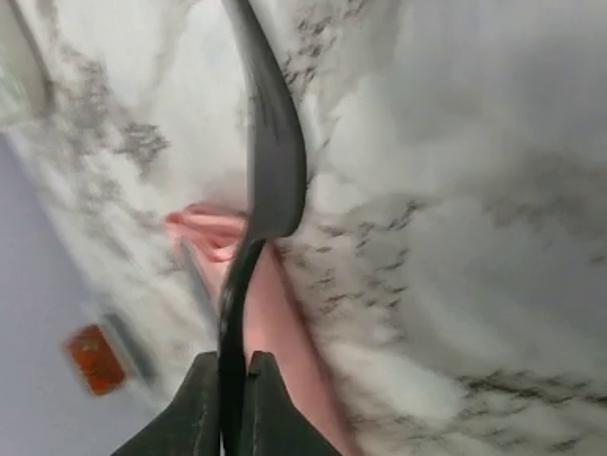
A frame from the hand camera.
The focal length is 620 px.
distance camera to the point at (257, 165): 198 millimetres
dist the point at (257, 165) to the point at (76, 63): 175 millimetres
estimated depth of the point at (139, 444): 86 millimetres
3D distance between the point at (143, 365) and the point at (139, 444): 632 millimetres
nearest to cam (the point at (458, 448)|the point at (76, 63)): The point at (458, 448)
real distance the point at (458, 448) to the point at (208, 224): 122 millimetres
the point at (260, 211) distance from viewpoint: 209 millimetres
closest to lens, the point at (143, 365) or the point at (208, 224): The point at (208, 224)
